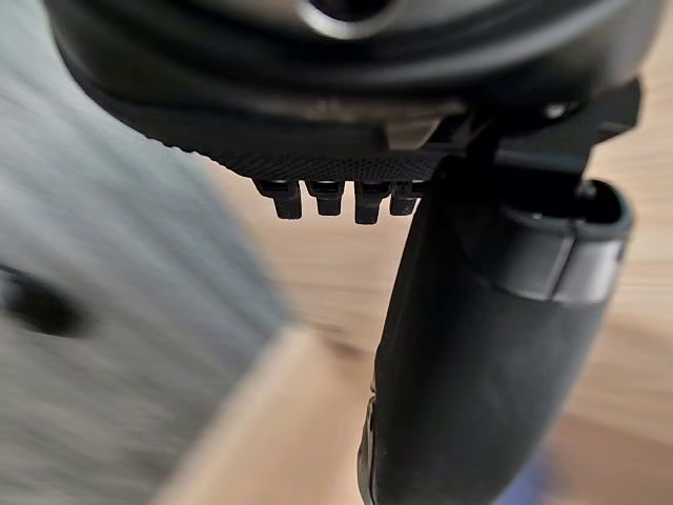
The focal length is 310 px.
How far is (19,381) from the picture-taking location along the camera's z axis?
0.46 m

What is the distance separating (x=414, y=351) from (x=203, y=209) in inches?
25.32

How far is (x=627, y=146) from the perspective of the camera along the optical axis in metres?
0.20

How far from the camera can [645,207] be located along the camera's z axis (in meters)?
0.21

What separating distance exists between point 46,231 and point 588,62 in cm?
65.0

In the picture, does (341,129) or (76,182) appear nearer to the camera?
(341,129)

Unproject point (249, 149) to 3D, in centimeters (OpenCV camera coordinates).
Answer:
(-1.9, -2.3, 6.1)

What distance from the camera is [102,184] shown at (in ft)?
1.67

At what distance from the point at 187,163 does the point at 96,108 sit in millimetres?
148

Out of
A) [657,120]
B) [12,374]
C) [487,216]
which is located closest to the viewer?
[487,216]

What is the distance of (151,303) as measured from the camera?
562 mm

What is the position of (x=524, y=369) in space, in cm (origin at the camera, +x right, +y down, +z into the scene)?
(2.6, 1.5, 4.8)

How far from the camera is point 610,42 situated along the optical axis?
0.132ft

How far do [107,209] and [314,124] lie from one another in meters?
0.61

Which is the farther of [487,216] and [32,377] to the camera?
[32,377]

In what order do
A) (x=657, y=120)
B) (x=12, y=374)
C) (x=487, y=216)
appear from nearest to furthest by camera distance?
(x=487, y=216) < (x=657, y=120) < (x=12, y=374)

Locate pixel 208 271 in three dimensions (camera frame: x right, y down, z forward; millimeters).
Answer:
(-282, 8, 623)

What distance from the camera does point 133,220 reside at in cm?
53.7

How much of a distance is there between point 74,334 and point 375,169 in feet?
2.05

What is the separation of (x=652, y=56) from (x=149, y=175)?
0.65m

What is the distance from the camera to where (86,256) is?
1.645 ft

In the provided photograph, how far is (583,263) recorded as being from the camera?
0.04m
